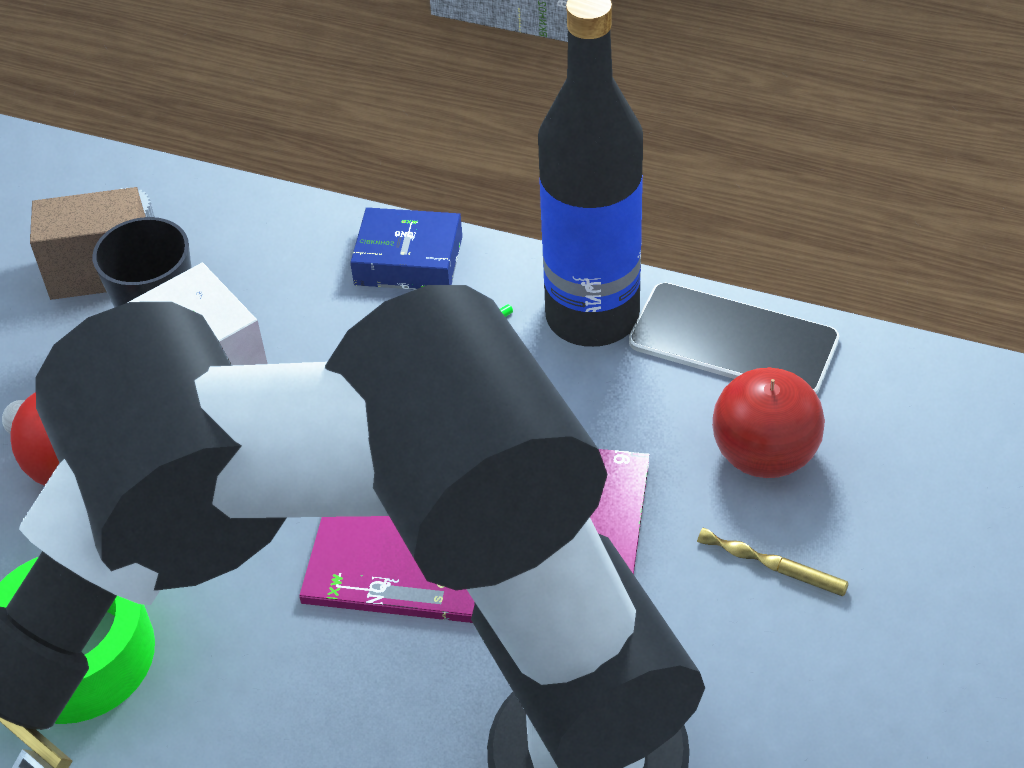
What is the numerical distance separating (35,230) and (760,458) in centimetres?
60.4

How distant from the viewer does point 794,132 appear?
8.759ft

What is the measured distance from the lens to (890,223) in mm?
2529

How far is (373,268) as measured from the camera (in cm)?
138.9

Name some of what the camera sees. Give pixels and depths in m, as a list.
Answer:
- bottle (591, 191): 1.227 m
- phone (730, 335): 1.344 m

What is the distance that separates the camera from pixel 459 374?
764 mm

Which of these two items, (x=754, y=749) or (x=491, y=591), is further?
(x=754, y=749)

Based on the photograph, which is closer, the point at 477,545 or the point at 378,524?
the point at 477,545

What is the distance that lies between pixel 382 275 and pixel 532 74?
4.798 ft

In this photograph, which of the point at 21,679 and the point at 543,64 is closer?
the point at 21,679

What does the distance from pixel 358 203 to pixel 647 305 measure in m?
0.278

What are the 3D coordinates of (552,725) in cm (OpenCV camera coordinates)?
(2.2, 18.9, 94.9)

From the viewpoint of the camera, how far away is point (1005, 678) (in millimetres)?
1143

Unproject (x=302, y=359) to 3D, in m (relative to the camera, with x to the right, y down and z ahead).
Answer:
(-0.166, -0.019, 1.358)

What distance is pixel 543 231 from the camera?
129.6cm

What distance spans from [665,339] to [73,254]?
0.479 m

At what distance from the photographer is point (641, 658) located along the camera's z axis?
3.093 ft

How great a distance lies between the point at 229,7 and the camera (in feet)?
9.652
